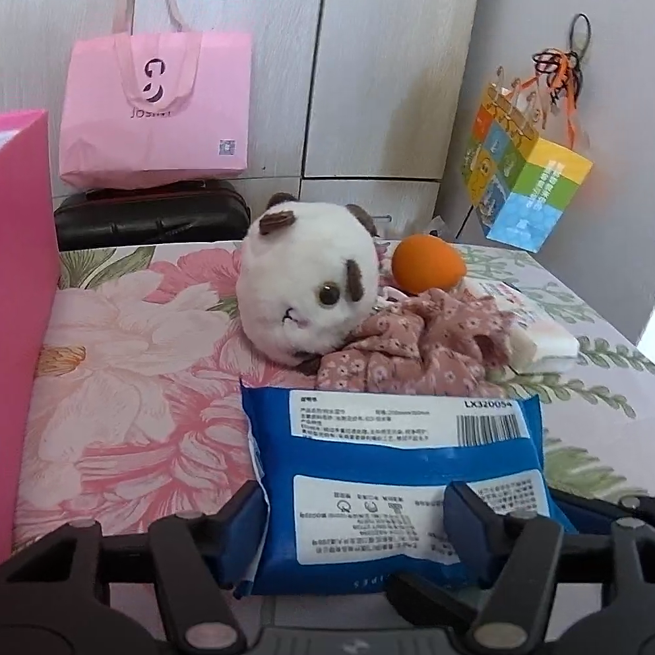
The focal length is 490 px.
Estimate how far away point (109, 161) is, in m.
0.656
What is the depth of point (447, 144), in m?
1.033
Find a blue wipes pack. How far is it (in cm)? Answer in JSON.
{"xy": [352, 473], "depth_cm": 15.9}
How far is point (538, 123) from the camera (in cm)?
64.3
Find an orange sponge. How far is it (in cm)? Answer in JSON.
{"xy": [425, 262], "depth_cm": 30.0}
